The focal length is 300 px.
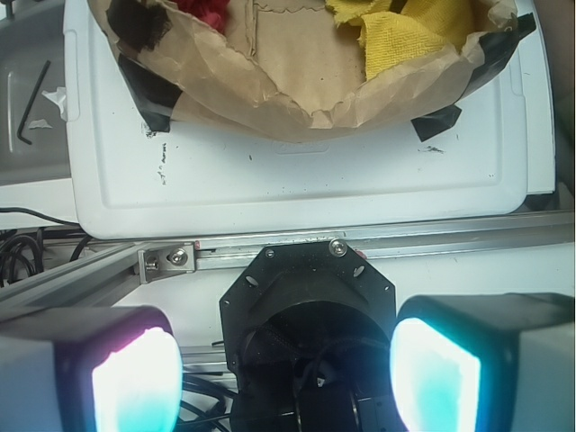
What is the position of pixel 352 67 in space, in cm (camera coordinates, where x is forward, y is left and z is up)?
(26.4, -7.2, 13.9)

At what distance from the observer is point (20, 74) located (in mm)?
285

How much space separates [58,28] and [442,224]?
435mm

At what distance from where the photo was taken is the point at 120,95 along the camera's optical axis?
274 millimetres

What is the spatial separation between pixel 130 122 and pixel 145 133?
0.058ft

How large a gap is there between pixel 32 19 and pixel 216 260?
0.327 metres

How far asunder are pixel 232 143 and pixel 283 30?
114 millimetres

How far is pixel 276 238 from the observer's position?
27.5 centimetres

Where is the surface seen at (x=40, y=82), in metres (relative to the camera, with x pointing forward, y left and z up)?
(0.284, 0.243, 0.143)

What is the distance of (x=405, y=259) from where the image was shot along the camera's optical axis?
279mm

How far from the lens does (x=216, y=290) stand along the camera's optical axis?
0.939 ft

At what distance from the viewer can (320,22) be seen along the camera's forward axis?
265 millimetres

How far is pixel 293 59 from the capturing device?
0.266 metres

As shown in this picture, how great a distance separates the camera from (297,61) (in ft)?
0.873
